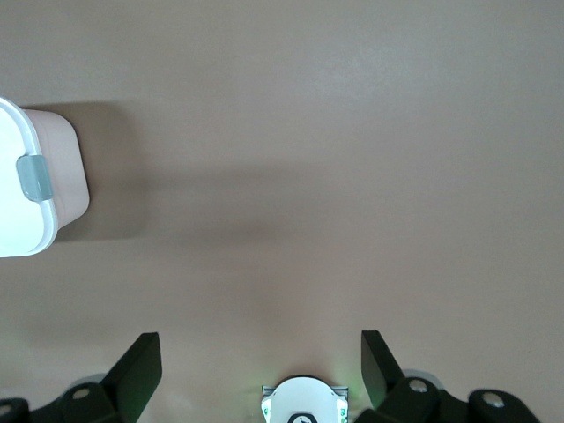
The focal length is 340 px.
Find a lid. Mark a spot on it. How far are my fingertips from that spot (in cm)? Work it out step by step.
Where the fingertips would meet: at (261, 337), depth ≈ 16.4 cm
Lid: at (28, 216), depth ≈ 49.4 cm
Ahead = object depth - fingertip depth = 49.4 - 16.4 = 33.0 cm
Right of the fingertips ≈ -36.3 cm
Down from the fingertips ≈ -5.5 cm
Distance = √(ahead² + right² + down²) = √(33.0² + (-36.3)² + (-5.5)²) = 49.4 cm
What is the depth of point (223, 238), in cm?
65.3
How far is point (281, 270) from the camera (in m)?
0.66
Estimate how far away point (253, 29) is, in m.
0.55
